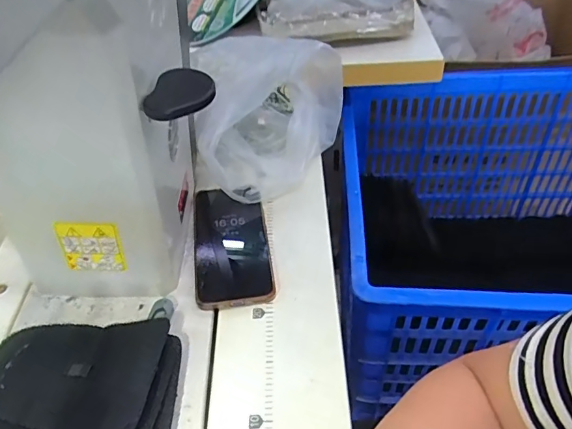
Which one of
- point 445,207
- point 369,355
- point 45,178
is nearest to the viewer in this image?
point 45,178

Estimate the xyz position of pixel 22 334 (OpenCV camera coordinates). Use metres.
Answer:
(-0.227, 0.103, 0.399)

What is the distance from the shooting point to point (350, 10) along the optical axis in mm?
671

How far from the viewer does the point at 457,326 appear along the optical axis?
21.79 inches

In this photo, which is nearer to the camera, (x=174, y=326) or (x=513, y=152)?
(x=174, y=326)

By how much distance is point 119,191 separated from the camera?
345 mm

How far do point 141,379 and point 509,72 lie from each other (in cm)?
73.8

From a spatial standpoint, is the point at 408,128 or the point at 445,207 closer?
the point at 408,128

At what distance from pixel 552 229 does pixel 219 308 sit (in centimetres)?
78.3

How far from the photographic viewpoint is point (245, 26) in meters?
0.805

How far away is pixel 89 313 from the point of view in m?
0.428

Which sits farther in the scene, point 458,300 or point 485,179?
point 485,179

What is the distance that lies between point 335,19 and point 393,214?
1.170 ft

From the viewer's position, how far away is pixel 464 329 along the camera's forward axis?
1.814ft

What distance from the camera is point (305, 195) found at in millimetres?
542

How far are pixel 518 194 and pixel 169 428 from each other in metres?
0.869

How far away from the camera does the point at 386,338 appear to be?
0.579 metres

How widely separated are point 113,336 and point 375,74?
51.2 cm

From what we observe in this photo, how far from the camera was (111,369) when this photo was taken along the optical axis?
14.83 inches

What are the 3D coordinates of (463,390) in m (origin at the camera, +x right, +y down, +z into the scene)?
(0.116, 0.116, 0.305)

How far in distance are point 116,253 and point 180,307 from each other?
8.1cm

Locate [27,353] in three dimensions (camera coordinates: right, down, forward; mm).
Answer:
(-214, 115, 386)

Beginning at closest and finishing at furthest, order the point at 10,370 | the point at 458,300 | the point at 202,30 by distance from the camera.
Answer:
the point at 10,370
the point at 458,300
the point at 202,30
